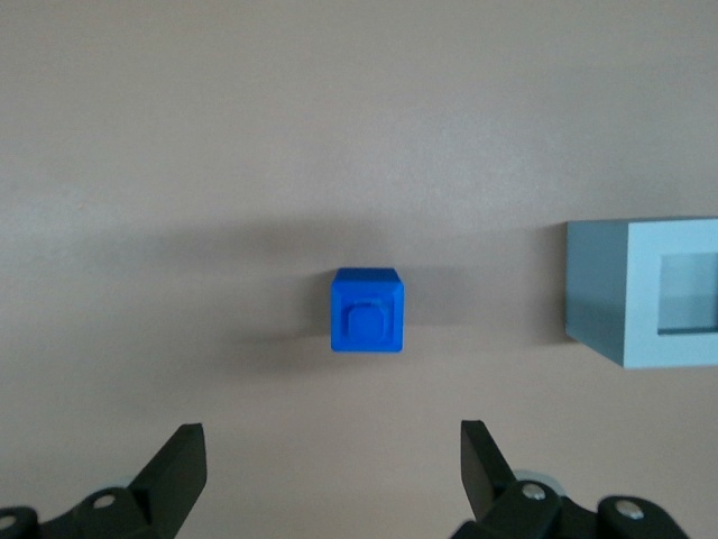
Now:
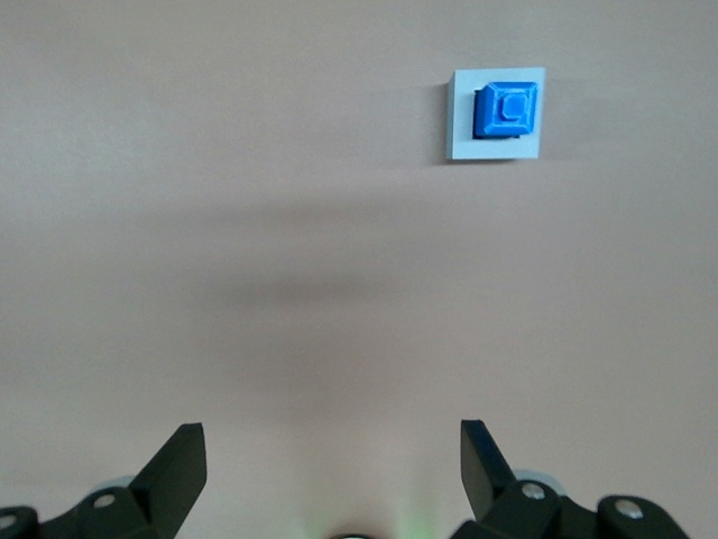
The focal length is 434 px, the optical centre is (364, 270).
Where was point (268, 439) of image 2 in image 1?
out of view
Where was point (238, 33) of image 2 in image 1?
[221, 155]
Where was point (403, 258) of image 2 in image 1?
hidden
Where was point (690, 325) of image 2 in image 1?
out of view
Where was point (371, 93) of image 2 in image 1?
[441, 244]
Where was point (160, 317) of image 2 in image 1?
out of view
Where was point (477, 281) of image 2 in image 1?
hidden
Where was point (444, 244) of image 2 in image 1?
[562, 468]
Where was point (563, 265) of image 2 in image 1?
out of view
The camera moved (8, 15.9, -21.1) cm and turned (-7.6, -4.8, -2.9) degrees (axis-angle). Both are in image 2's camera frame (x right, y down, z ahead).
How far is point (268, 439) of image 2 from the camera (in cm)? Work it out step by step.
Same point in image 1: out of view, so can't triangulate
Estimated depth: about 65.5 cm
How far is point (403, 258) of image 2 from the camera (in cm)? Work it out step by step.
Same point in image 1: hidden, so can't triangulate
Estimated depth: about 57.5 cm
